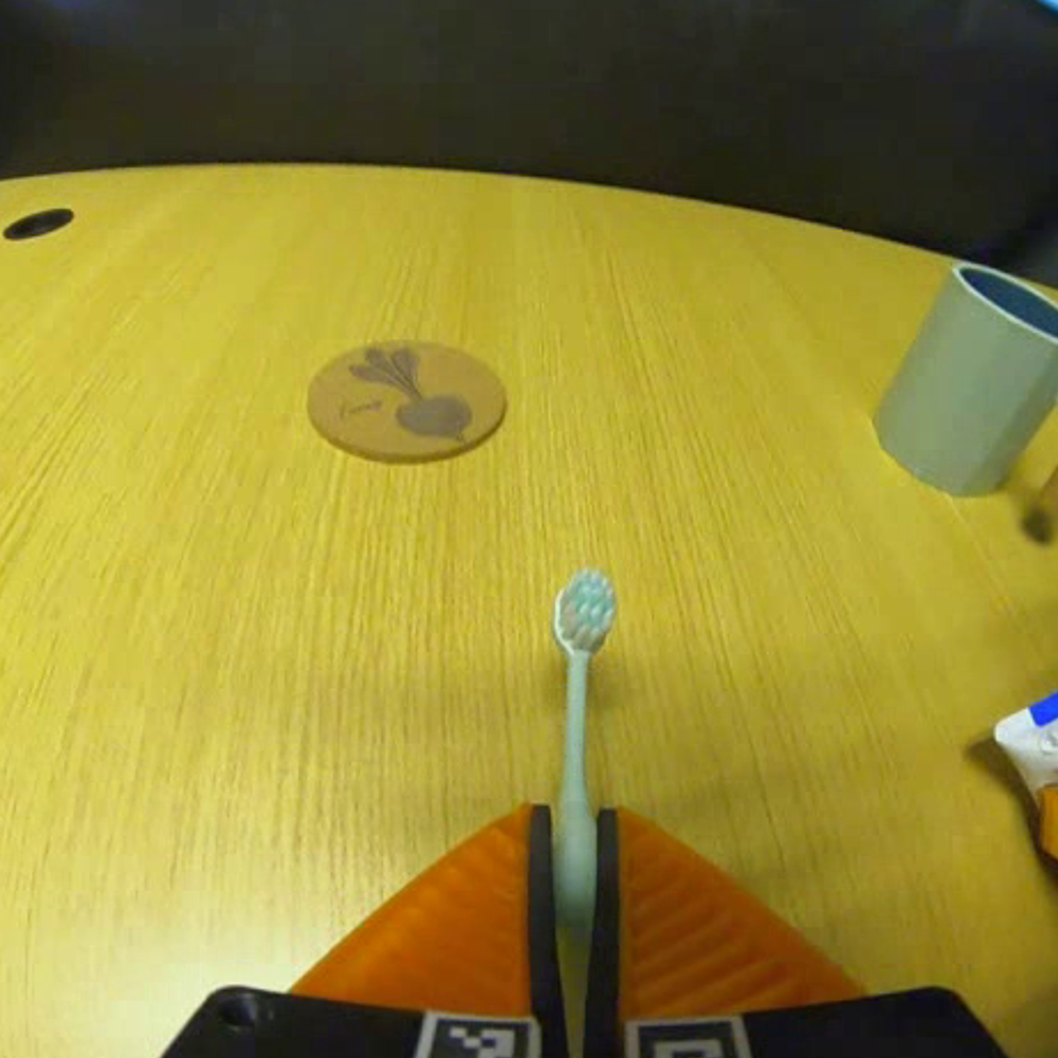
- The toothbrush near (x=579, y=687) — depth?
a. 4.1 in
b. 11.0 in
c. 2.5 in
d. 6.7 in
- d. 6.7 in
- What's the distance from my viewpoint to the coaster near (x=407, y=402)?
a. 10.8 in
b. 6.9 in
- a. 10.8 in
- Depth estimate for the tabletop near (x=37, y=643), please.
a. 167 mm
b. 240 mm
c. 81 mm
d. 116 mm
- a. 167 mm
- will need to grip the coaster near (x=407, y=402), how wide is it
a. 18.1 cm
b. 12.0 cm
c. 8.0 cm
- c. 8.0 cm
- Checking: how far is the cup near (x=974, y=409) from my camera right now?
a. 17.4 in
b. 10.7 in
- b. 10.7 in
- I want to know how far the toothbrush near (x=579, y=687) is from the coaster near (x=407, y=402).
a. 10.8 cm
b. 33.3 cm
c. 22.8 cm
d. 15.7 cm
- d. 15.7 cm
